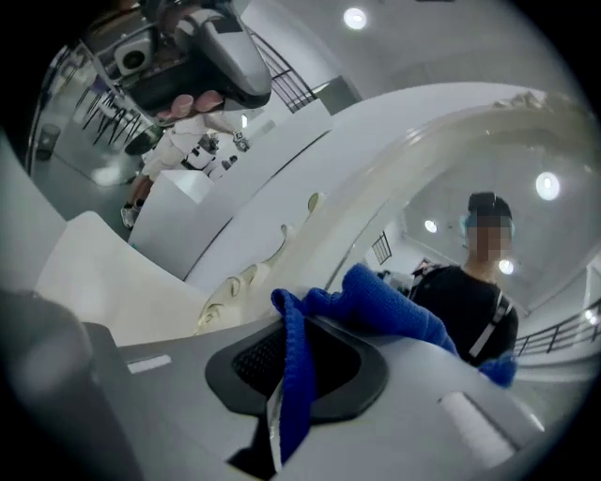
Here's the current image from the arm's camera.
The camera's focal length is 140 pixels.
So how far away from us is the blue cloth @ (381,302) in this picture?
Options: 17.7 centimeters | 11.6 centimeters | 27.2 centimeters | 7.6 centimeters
7.6 centimeters
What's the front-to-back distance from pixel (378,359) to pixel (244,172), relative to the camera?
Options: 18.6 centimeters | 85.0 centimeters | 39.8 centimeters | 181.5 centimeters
85.0 centimeters
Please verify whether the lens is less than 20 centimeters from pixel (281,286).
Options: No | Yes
Yes
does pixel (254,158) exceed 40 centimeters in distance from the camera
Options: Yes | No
Yes
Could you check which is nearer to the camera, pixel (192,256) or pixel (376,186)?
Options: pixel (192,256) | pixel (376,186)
pixel (376,186)
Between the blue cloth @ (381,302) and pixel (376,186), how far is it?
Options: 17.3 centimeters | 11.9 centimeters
11.9 centimeters
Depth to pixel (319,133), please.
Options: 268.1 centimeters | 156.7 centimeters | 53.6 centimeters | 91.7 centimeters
91.7 centimeters
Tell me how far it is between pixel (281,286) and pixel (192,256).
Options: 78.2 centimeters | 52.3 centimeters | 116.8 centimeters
116.8 centimeters
